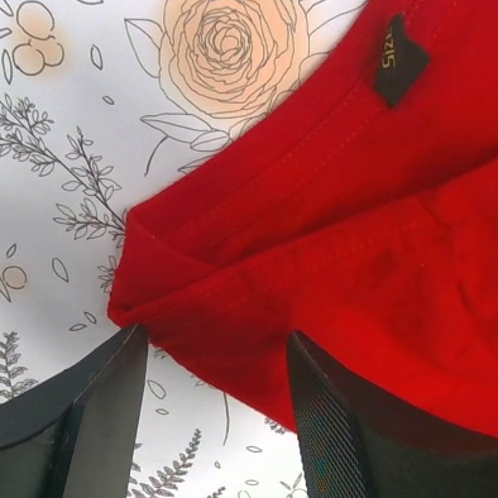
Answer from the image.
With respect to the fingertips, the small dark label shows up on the right side of the frame.
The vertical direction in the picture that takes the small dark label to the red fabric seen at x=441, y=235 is down.
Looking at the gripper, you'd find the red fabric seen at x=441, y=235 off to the right in this shot.
